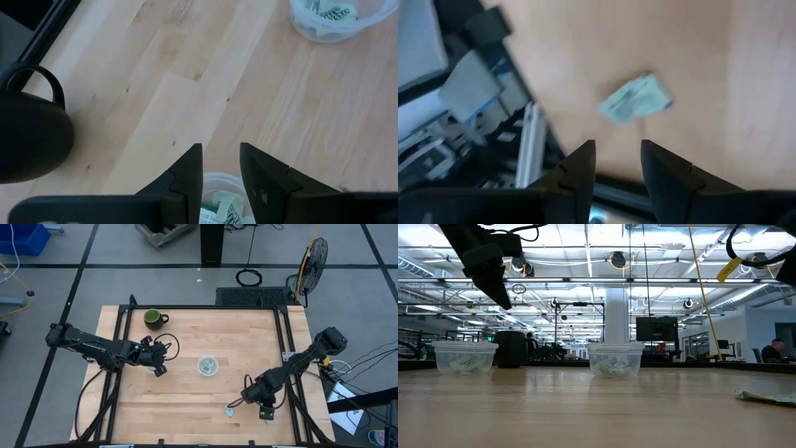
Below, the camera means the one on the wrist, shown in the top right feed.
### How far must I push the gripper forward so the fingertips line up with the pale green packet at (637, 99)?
Around 6.8 cm to go.

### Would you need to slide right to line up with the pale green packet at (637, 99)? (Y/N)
Y

